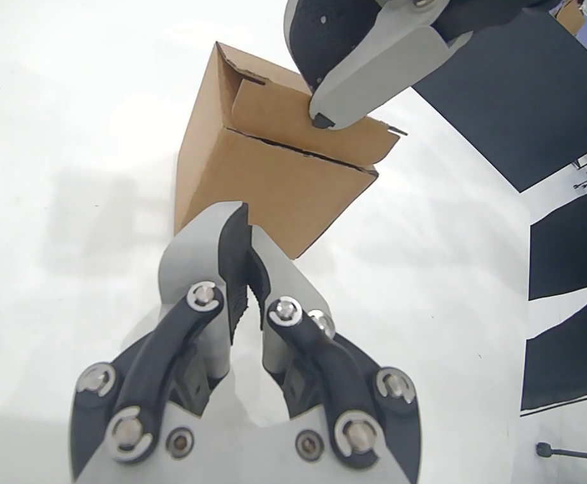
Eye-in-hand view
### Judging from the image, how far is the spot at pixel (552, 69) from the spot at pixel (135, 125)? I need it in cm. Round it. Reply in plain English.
The estimated distance from the spot at pixel (135, 125) to the spot at pixel (552, 69) is 111 centimeters.

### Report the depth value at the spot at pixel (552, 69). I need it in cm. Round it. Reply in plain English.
The spot at pixel (552, 69) sits 85 centimeters from the camera.

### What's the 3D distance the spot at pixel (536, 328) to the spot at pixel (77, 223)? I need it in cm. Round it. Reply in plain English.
Measured in 3D, the distance from the spot at pixel (536, 328) to the spot at pixel (77, 223) is 234 centimeters.

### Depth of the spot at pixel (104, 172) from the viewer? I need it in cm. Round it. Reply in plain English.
The distance from the camera to the spot at pixel (104, 172) is 17 centimeters.

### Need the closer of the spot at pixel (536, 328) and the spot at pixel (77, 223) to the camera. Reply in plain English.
Out of the spot at pixel (536, 328) and the spot at pixel (77, 223), closest to the camera is the spot at pixel (77, 223).

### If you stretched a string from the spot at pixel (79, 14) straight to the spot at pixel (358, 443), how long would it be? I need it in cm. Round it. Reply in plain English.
The spot at pixel (79, 14) and the spot at pixel (358, 443) are 35 centimeters apart.

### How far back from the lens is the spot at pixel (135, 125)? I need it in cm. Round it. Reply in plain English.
The distance from the camera to the spot at pixel (135, 125) is 20 centimeters.

